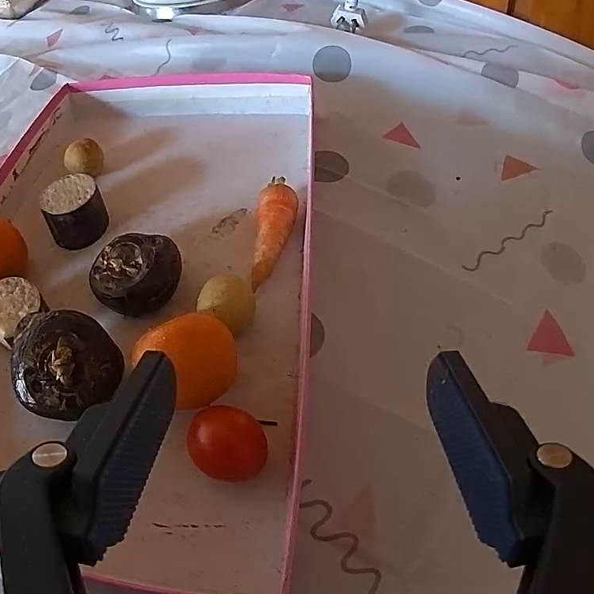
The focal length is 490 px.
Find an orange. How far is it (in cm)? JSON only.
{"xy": [199, 345], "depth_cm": 17.3}
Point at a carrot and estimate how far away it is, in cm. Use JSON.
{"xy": [278, 202], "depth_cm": 24.6}
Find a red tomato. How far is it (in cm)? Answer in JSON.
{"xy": [225, 437], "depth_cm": 15.7}
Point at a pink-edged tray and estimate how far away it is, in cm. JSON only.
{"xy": [194, 149], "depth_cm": 30.7}
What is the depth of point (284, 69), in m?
0.379
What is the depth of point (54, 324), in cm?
17.6
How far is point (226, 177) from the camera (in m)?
0.288
